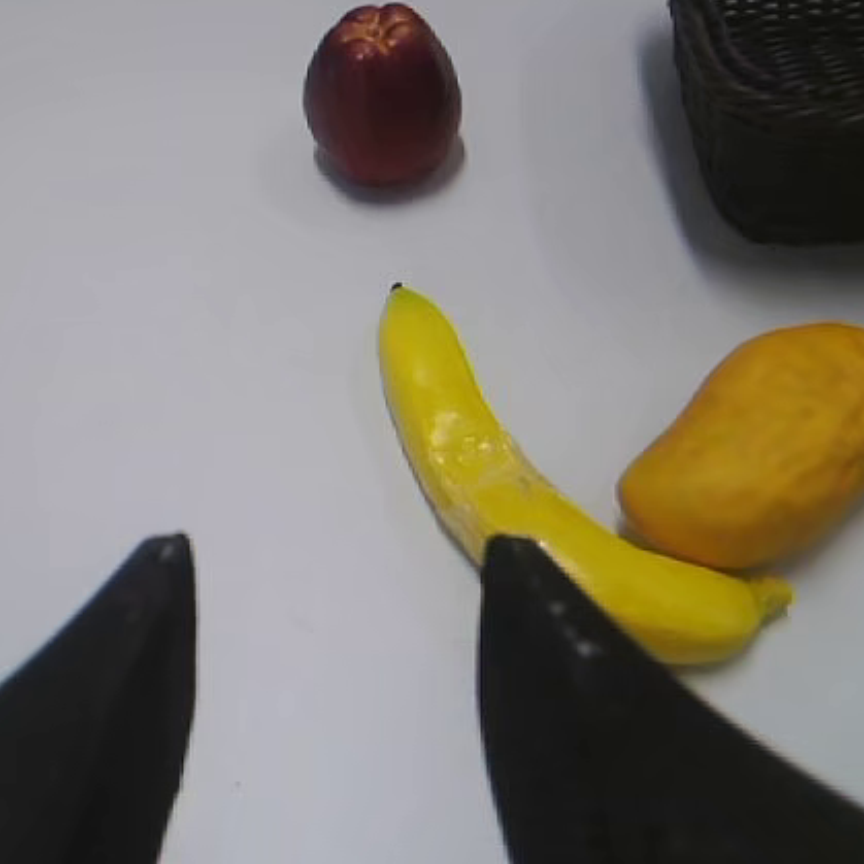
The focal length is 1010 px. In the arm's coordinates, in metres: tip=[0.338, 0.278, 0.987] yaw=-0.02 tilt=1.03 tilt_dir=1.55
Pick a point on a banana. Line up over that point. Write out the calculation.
Banana: at (545, 520)
Where the gripper would land: below the picture
Offset right in the picture ≈ 0.077 m
Offset up in the picture ≈ 0.121 m
Picture right, in the arm's axes = (cos(yaw), sin(yaw)) = (cos(-0.02), sin(-0.02)) = (1.000, -0.020)
Picture up, in the arm's axes = (-sin(yaw), cos(yaw)) = (0.020, 1.000)
Move = offset right × picture right + offset up × picture up = 0.077 × (1.000, -0.020) + 0.121 × (0.020, 1.000) = (0.079, 0.119) m
Target = tip + move = (0.338, 0.278) + (0.079, 0.119) = (0.417, 0.397) m
Length of the move = √(0.079² + 0.119²) = 0.143 m
Already lined up (within 0.02 m)? 0.143 ≥ 0.02, so no
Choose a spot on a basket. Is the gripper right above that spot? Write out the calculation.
Basket: at (850, 153)
Where the gripper would land: below the picture
Offset right in the picture ≈ 0.212 m
Offset up in the picture ≈ 0.267 m
Picture right, in the arm's axes = (cos(yaw), sin(yaw)) = (cos(-0.02), sin(-0.02)) = (1.000, -0.020)
Picture up, in the arm's axes = (-sin(yaw), cos(yaw)) = (0.020, 1.000)
Move = offset right × picture right + offset up × picture up = 0.212 × (1.000, -0.020) + 0.267 × (0.020, 1.000) = (0.217, 0.263) m
Target = tip + move = (0.338, 0.278) + (0.217, 0.263) = (0.555, 0.541) m
Length of the move = √(0.217² + 0.263²) = 0.341 m
Lined up (within 0.02 m)? 0.341 ≥ 0.02, so no
